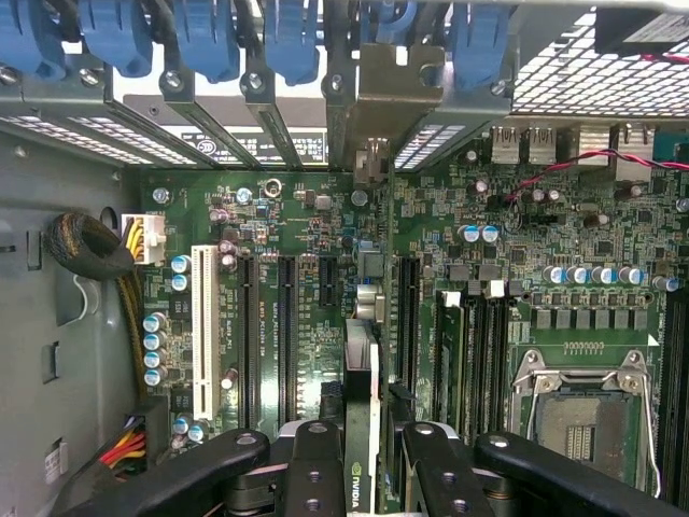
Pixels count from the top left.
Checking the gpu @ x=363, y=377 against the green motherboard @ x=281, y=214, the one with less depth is the gpu.
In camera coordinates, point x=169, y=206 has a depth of 21 centimetres.
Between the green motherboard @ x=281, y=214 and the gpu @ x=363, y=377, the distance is 11 centimetres.
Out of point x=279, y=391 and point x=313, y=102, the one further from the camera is point x=279, y=391.
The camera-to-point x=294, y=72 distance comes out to 10 centimetres.
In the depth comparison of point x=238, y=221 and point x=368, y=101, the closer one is point x=368, y=101.
